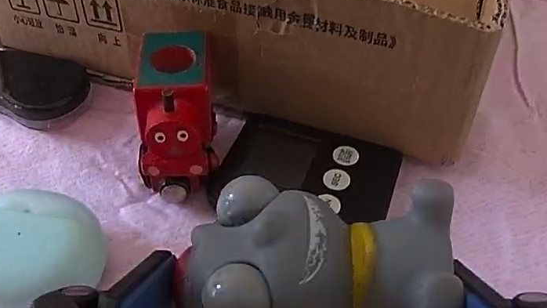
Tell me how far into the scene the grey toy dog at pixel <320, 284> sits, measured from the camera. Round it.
12 cm
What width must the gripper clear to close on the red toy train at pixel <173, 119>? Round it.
3 cm
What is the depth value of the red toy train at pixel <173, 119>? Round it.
20 cm
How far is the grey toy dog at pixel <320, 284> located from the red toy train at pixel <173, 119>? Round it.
10 cm
